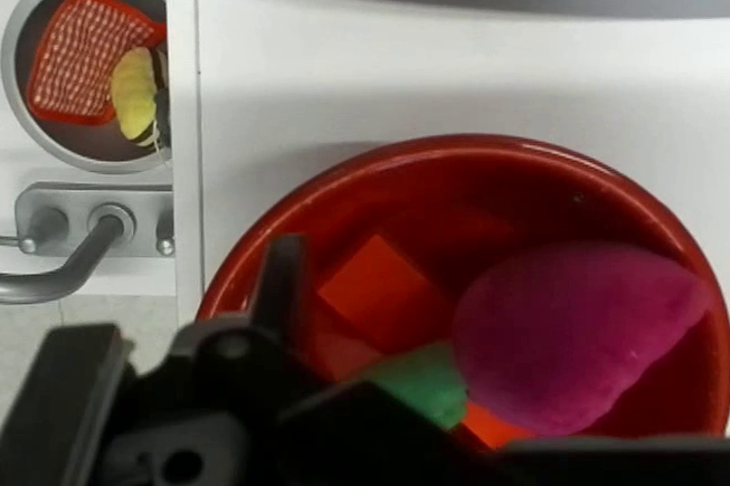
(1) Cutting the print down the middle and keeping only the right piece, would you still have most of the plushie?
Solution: Yes
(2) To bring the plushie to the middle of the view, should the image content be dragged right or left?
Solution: Left
